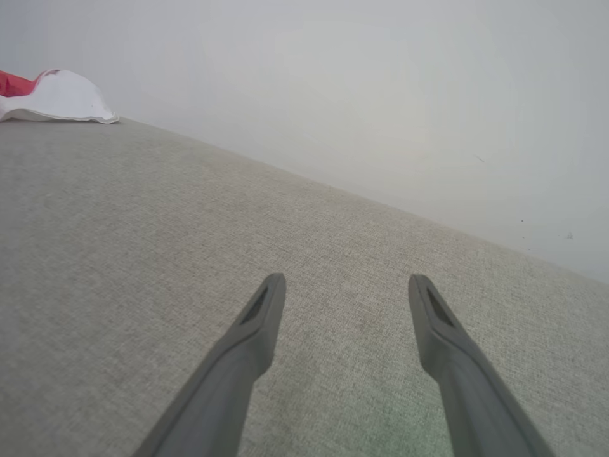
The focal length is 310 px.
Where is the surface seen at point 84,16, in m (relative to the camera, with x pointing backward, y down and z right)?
(-0.672, -0.414, -0.428)

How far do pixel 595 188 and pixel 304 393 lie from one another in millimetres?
450

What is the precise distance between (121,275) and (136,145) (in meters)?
0.219

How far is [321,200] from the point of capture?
28.9cm

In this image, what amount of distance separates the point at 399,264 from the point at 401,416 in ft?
0.348

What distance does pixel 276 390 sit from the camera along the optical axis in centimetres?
12.7

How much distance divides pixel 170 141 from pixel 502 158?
0.415m

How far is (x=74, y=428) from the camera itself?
11.4 centimetres

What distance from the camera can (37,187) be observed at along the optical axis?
0.250m

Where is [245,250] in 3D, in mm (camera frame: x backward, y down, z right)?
(-204, 14, -37)

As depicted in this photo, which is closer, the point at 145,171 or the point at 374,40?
the point at 145,171

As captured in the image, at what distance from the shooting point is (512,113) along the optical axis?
37.0 cm

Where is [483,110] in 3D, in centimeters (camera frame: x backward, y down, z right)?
(-38.7, -15.3, 22.9)

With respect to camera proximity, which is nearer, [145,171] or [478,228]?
[145,171]

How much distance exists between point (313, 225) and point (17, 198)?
206 millimetres

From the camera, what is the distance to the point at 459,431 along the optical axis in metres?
0.061

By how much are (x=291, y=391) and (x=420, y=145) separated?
411mm

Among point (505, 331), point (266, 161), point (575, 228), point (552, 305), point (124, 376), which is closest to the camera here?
point (124, 376)

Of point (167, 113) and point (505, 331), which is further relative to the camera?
point (167, 113)

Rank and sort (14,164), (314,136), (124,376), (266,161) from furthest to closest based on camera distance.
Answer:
(266,161) > (314,136) > (14,164) > (124,376)

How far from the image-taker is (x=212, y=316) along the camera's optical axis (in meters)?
0.157

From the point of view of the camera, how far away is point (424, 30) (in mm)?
386

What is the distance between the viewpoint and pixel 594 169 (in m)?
0.346
